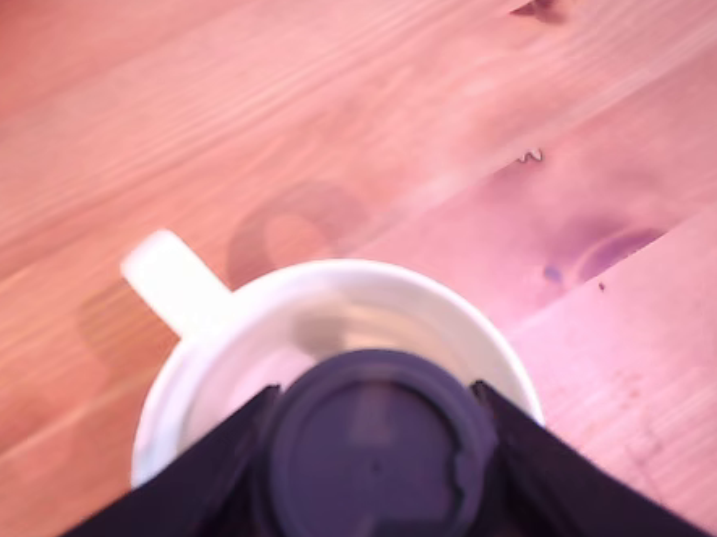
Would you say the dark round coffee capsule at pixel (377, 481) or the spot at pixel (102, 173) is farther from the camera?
The spot at pixel (102, 173)
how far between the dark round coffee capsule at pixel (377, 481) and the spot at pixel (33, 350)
About 16.1 centimetres
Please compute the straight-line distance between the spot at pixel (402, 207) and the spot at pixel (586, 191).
About 6.2 centimetres
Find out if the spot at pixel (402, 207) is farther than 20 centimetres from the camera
Yes
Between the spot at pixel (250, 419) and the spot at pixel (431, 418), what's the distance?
About 3.1 centimetres
